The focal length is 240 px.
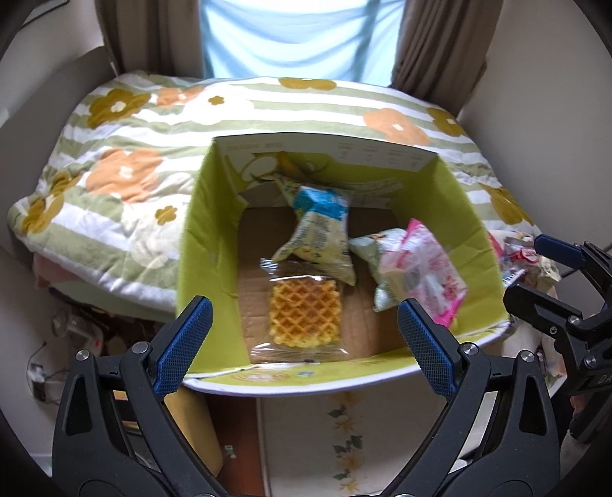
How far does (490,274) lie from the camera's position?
203 mm

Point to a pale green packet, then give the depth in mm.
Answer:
(367,245), 275 mm

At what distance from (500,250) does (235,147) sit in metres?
0.457

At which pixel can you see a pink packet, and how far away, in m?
(424, 267), 0.201 m

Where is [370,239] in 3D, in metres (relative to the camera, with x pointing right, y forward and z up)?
(0.078, 0.275, -0.005)

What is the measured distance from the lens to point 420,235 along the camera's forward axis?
21.3 cm

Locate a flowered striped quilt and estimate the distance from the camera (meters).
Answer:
(127, 172), 0.537 meters

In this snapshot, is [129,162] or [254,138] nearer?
[254,138]

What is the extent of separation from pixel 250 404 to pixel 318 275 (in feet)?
0.572

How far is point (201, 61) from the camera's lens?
0.957 meters

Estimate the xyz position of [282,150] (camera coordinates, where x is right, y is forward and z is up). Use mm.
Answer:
(-28, 275, 105)

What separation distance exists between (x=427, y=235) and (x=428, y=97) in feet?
4.617

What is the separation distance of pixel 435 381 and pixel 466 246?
0.243 meters

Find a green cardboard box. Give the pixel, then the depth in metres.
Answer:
(207, 249), 0.217 metres

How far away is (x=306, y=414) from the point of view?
0.214 meters

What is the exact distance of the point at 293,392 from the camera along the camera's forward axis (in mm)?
125

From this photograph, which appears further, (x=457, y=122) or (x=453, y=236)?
(x=457, y=122)

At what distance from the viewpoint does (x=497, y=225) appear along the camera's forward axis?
57.6 centimetres

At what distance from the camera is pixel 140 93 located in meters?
0.727

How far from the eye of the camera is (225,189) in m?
0.285

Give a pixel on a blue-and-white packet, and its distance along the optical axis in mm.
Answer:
[322,229], 262 mm

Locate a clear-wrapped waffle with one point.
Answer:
(303, 319)

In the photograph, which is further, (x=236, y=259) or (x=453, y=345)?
(x=236, y=259)
